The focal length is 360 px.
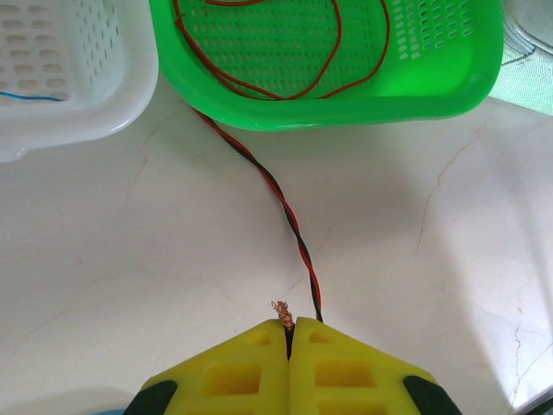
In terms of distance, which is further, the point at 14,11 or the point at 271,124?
the point at 14,11

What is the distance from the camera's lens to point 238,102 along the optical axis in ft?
0.642

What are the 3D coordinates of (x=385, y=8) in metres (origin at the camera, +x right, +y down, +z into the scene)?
(0.103, -0.188, 0.338)

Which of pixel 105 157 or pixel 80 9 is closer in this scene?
pixel 80 9

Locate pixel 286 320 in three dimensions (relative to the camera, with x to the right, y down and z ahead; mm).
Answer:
(2, 27, 87)

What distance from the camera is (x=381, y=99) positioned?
9.19 inches

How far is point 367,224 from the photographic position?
33.9 cm

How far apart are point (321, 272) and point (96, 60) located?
23.0 cm

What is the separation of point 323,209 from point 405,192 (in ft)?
0.312

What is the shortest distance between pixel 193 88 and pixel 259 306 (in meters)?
0.182

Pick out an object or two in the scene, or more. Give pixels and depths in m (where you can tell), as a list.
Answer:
- table (127, 242): 0.261 m
- twisted red-and-black cable (265, 182)

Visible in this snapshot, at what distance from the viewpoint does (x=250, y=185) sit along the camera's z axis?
0.972 ft

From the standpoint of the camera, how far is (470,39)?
0.281 metres

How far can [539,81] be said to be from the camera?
13.93 inches

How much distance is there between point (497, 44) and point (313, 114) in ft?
0.574

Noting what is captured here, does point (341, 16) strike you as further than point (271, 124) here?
Yes

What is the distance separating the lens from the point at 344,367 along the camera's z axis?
7.2cm

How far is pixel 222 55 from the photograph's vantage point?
0.941 ft
